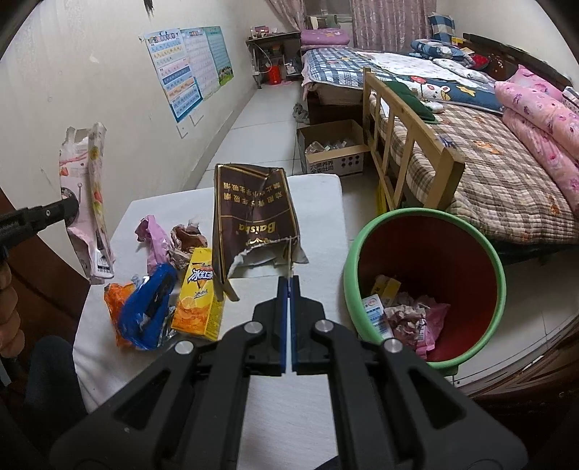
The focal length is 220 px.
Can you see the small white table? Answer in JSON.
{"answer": true}

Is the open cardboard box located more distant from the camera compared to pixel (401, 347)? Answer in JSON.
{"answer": true}

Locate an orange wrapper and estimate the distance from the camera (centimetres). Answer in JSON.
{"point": [116, 299], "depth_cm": 25.3}

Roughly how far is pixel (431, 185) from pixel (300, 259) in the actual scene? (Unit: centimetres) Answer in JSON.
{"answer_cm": 40.7}

